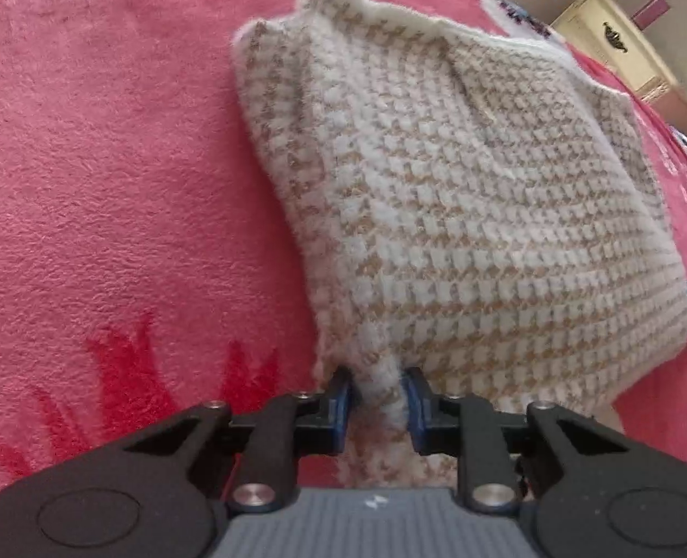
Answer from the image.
the depth at pixel x=394, y=348? Give it in centimeters.
Answer: 13
How far is pixel x=61, y=338 from the knit located at x=469, y=215? Give it in centimeters.
Answer: 17
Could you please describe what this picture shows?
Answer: A black two-fingered gripper is at the edge of a folded, fuzzy cream and tan patterned fabric item lying on a pink and red plush blanket, with a pale piece of furniture in the background.
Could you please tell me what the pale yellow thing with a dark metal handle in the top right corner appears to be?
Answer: A drawer or small cabinet
What's the range from the camera to pixel x=596, y=321? Give it in centimeters.
Answer: 18
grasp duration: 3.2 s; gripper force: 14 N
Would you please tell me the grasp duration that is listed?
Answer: 3.2 s
Of the two, pixel x=61, y=338 and the knit located at x=469, y=215, which one is farther back?
Answer: knit located at x=469, y=215
